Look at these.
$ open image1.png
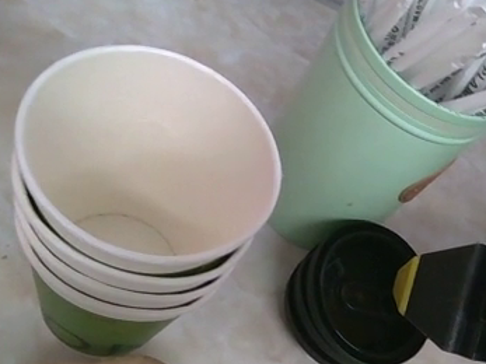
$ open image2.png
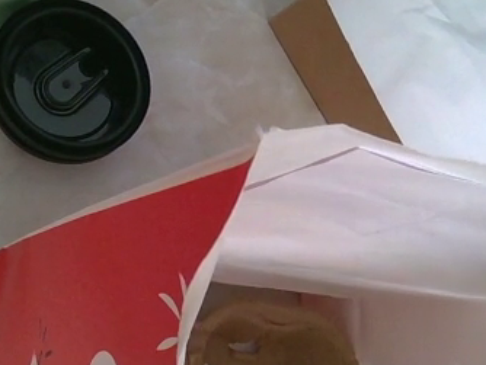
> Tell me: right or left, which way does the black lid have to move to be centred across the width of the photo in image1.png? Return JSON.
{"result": "left"}
